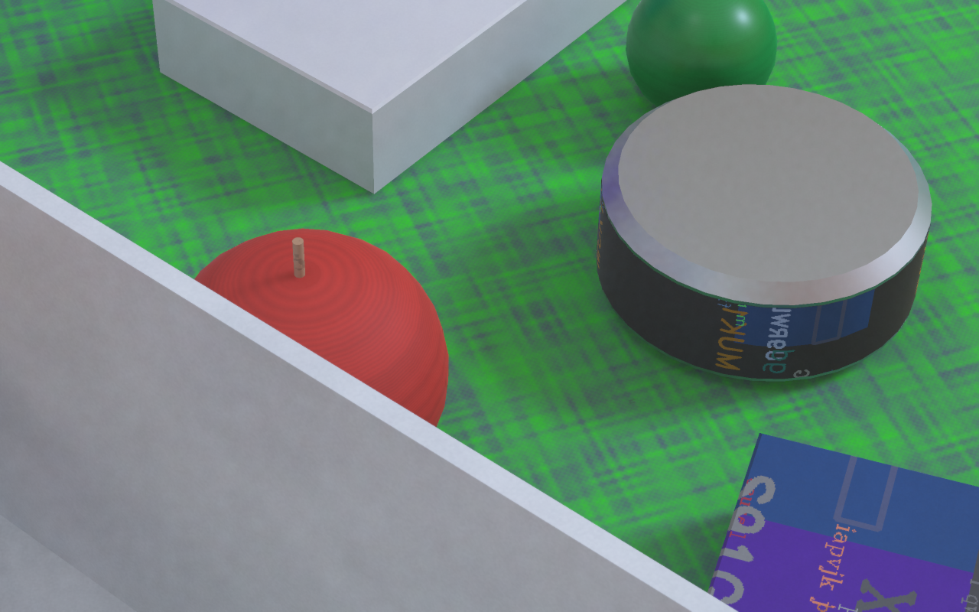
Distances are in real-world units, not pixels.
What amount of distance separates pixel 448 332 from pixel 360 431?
0.180m

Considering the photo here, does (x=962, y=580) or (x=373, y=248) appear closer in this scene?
(x=962, y=580)

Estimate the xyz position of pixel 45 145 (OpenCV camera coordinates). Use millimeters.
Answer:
(-125, -45, 635)

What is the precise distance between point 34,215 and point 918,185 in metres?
0.242

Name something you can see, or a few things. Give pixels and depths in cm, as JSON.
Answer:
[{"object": "can", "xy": [762, 232], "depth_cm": 56.2}]

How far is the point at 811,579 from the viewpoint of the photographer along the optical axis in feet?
1.614

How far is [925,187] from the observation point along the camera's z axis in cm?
58.0

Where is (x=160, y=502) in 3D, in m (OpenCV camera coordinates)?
(-0.070, 0.041, 0.474)

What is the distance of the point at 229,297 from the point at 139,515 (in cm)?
5.5

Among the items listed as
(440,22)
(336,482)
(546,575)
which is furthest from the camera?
(440,22)

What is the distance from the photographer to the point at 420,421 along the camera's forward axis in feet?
1.307

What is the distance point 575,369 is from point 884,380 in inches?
3.11

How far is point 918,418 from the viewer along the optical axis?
56.5 cm

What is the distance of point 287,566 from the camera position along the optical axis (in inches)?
17.84

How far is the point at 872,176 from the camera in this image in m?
0.578

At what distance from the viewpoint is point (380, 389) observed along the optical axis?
50.3 centimetres

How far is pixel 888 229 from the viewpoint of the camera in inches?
22.19

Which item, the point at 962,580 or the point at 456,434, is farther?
the point at 456,434
